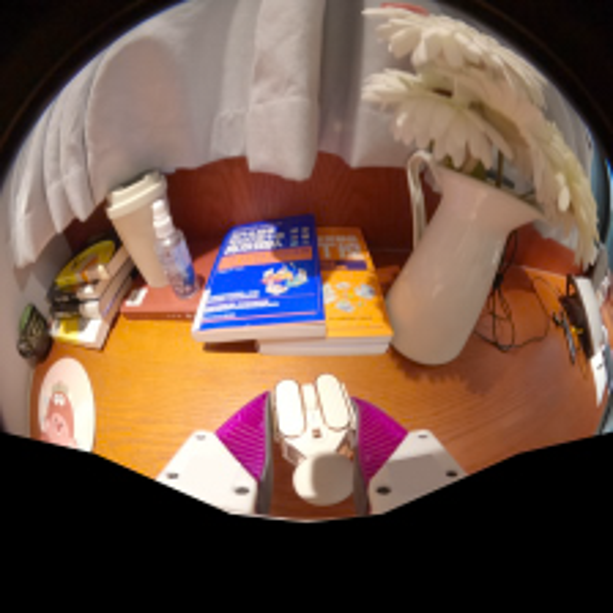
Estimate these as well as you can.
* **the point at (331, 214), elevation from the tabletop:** 6.6 cm.
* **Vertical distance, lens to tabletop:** 24.4 cm.
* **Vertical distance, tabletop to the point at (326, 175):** 13.1 cm.
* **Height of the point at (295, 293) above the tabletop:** 5.9 cm.
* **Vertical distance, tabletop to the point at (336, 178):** 12.8 cm.
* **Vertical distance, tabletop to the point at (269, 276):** 5.7 cm.
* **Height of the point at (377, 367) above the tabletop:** 0.0 cm.
